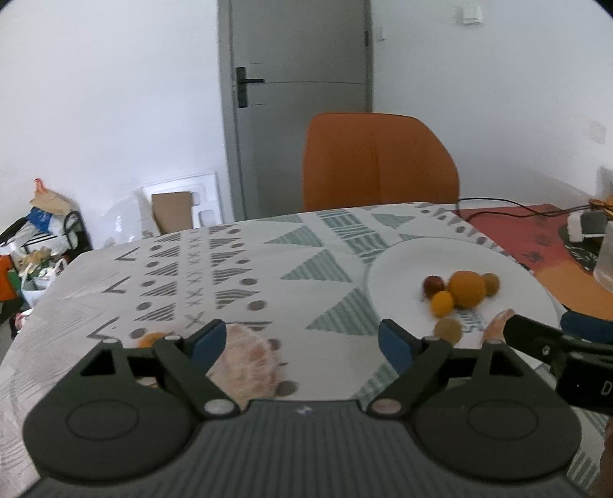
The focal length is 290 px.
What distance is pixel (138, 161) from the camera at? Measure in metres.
About 1.4 m
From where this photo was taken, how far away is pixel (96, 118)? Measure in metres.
About 1.2 m
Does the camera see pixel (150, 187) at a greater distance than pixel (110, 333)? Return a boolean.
True
